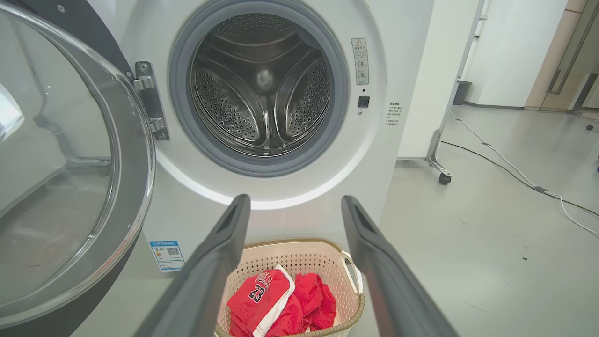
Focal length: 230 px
need distance the spot at pixel (x=161, y=201) to the spot at pixel (x=138, y=41)
Give it in centimetres. Reply in plain English.
Answer:
About 30.1 centimeters.
What's the z-distance of the spot at pixel (x=542, y=95) from the camera? Give it in centimetres. Reply in plain English.
Answer:
Maybe 278.9 centimeters.
Give the depth of the spot at pixel (x=400, y=168) relative to the camera. Give it in centimetres. Reply in plain English.
Answer:
I'd say 124.5 centimeters.
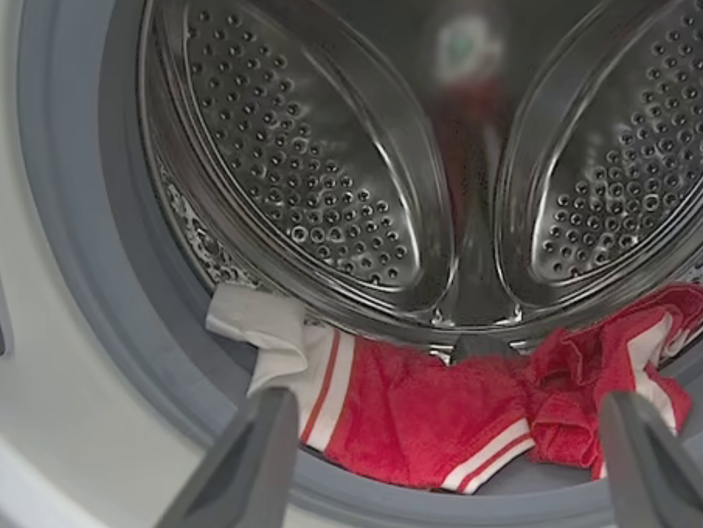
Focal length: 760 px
need distance the spot at pixel (x=380, y=364) to the spot at pixel (x=585, y=235)
Give it in centimetres. Reply in plain English.
Answer:
About 32.7 centimeters.
What's the z-distance of the spot at pixel (x=700, y=194) from the camera? Give it in centimetres. Reply in plain English.
Answer:
Maybe 60.8 centimeters.
Give the depth of the spot at pixel (x=185, y=36) relative to the camera. Give it in centimetres. Reply in plain English.
Answer:
I'd say 62.1 centimeters.
